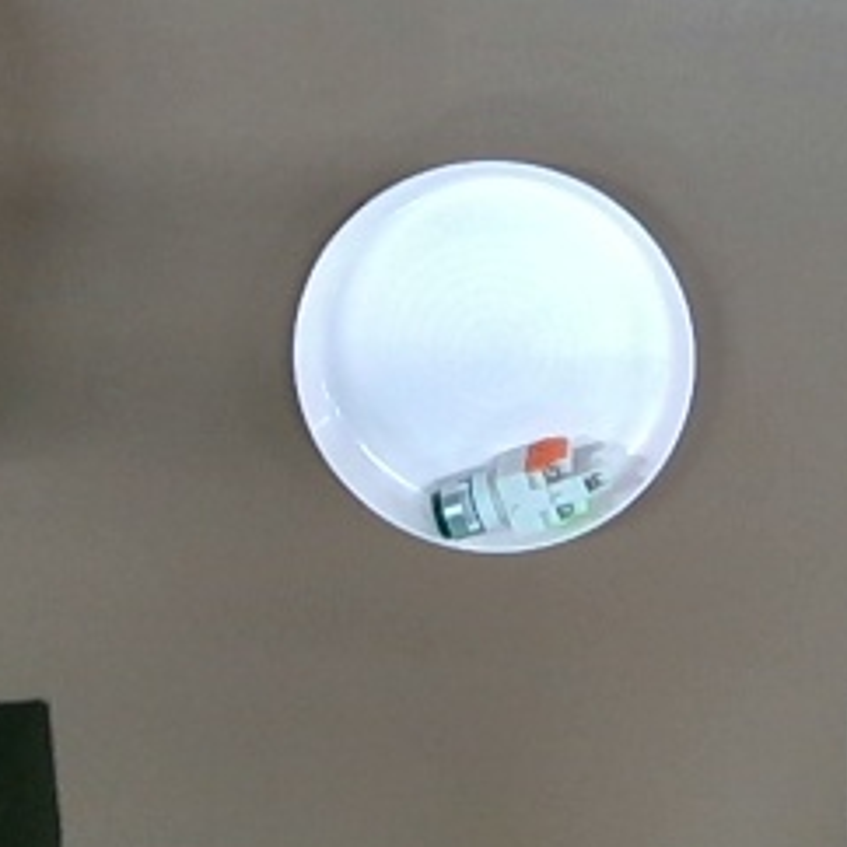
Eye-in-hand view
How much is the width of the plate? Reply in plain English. Measured across, the plate comes to 18.4 centimetres.
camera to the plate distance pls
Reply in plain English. The plate is at a depth of 62.8 centimetres.
